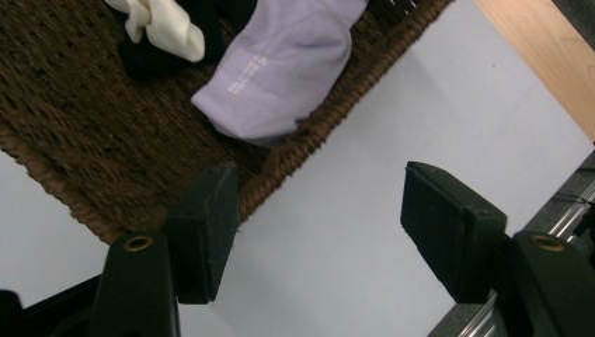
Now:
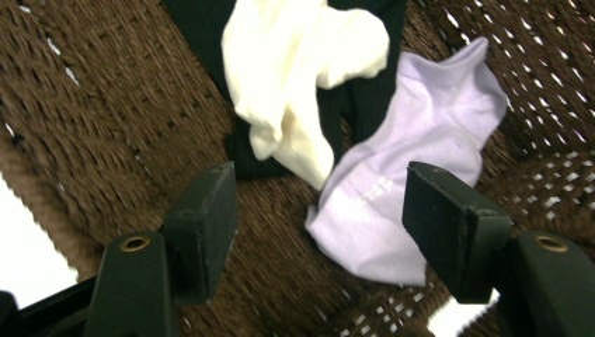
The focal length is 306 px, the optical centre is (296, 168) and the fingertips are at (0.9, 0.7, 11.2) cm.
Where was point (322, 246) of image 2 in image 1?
[214, 121]
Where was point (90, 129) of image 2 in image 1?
out of view
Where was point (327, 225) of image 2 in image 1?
[211, 98]
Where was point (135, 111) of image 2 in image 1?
[33, 35]
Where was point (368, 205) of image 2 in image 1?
[250, 82]
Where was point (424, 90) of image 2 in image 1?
out of view
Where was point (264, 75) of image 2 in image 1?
out of view
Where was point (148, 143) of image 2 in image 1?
[50, 63]
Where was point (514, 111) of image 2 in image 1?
out of view
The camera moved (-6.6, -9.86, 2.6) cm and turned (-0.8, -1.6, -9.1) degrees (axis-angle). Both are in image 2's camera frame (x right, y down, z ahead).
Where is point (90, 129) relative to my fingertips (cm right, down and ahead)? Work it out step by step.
Match in image 1: out of view, so can't triangulate
Estimated depth ≈ 17.9 cm
Right of the camera ≈ -12.2 cm
Down from the camera ≈ -2.3 cm
Offset = (right, down, depth) - fingertips = (-12.2, -2.3, 17.9) - (0.9, 0.7, 11.2) = (-13.1, -3.0, 6.7) cm
Is that point where the fingertips would close? no
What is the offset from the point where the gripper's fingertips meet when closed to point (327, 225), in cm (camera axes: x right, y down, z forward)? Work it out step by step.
Match in image 1: (211, 98)
Lens distortion: small
With the camera's turn undone = (211, 98) rotated by (0.8, 1.6, 9.1) degrees = (232, 82)
Shift in y = 82 - 225 = -143 px
Pixels from centre = 82 - 168 = -86 px
Depth = (focal length × move down - pixels from centre × move ahead) / shift = (306 × (-9.86) - (-86) × 2.6) / (-143) = (-3017.16 - (-223.6)) / (-143) = -2793.56 / (-143) = 19.5 cm
Right of the camera = (x - centre x) × depth / focal length = (327 - 296) × 19.5 / 306 = 2.0 cm
Down from the camera = (y - centre y) × depth / focal length = (225 - 168) × 19.5 / 306 = 3.6 cm
Offset = (right, down, depth) - fingertips = (2.0, 3.6, 19.5) - (0.9, 0.7, 11.2) = (1.1, 2.9, 8.3) cm
Is that point where the fingertips would close? no
